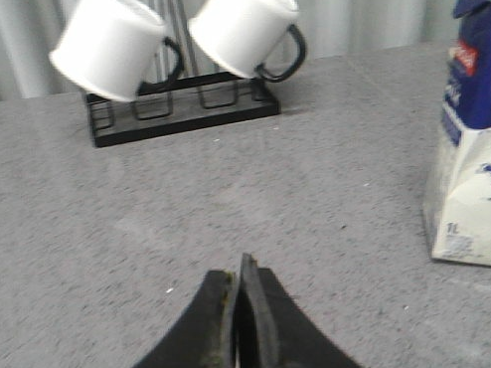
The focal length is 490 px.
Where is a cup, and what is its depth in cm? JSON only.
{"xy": [112, 36], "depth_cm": 46.2}
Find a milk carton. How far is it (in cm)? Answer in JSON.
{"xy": [488, 203], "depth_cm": 32.6}
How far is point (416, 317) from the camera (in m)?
0.329
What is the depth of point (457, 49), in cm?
32.3
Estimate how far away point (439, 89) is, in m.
0.619
